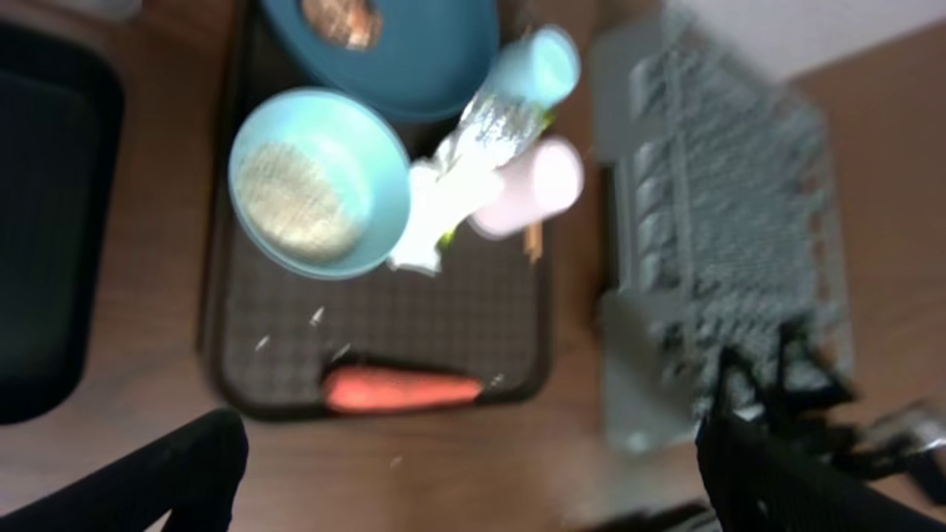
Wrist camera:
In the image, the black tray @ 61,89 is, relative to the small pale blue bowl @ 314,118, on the left.
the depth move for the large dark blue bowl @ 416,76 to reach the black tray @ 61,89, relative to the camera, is closer
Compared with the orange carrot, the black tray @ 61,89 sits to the left in the photo.
